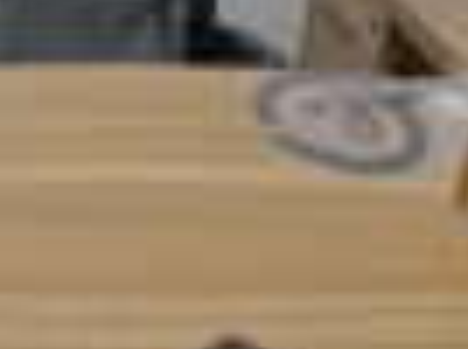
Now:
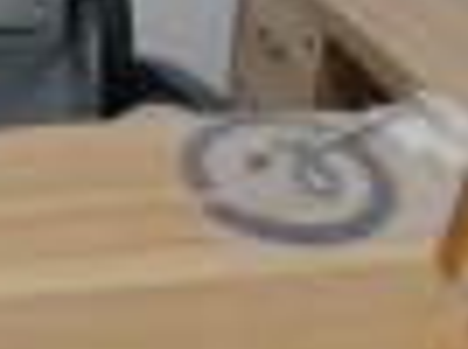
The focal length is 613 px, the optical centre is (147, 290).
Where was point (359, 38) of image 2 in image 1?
[417, 24]
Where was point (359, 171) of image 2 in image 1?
[400, 123]
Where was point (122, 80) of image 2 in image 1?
[204, 41]
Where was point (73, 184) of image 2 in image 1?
[164, 110]
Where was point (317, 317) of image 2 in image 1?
[352, 223]
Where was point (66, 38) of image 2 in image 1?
out of view
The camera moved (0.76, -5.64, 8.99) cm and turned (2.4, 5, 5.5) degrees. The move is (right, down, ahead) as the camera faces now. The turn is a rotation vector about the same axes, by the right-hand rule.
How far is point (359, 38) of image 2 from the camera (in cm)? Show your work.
Same point in image 1: (417, 24)
Lens distortion: too large to triangulate
Depth by eye ≈ 69.7 cm
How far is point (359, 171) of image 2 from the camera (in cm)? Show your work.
Same point in image 1: (400, 123)
Lens distortion: too large to triangulate
Depth by eye ≈ 43.9 cm
